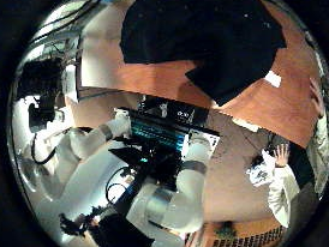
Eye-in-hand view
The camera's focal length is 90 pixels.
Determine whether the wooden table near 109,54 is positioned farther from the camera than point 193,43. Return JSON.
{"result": true}
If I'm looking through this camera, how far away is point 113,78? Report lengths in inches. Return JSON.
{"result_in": 15.2}
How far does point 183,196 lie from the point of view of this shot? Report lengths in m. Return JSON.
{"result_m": 0.175}
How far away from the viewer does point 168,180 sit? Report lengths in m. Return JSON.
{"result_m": 0.361}
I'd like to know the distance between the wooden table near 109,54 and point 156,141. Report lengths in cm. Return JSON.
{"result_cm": 51.6}
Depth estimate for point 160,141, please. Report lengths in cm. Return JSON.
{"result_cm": 47.9}
